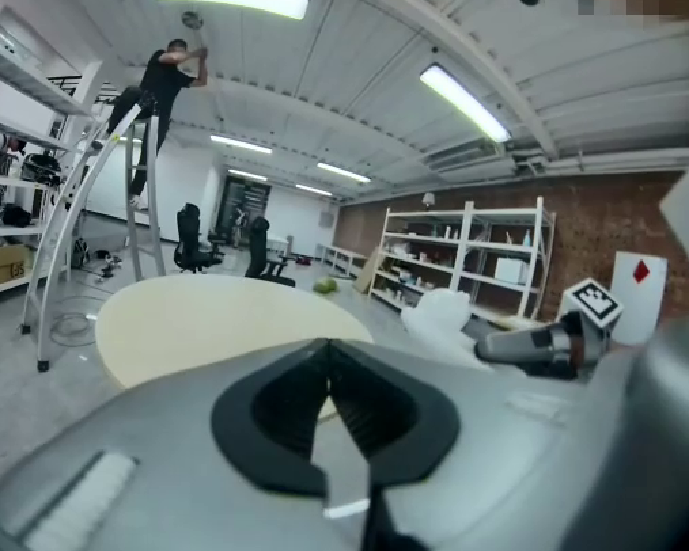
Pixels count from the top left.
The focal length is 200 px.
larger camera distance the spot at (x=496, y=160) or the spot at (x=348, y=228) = the spot at (x=348, y=228)
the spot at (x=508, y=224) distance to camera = 7.7 feet
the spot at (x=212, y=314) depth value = 1.9 feet
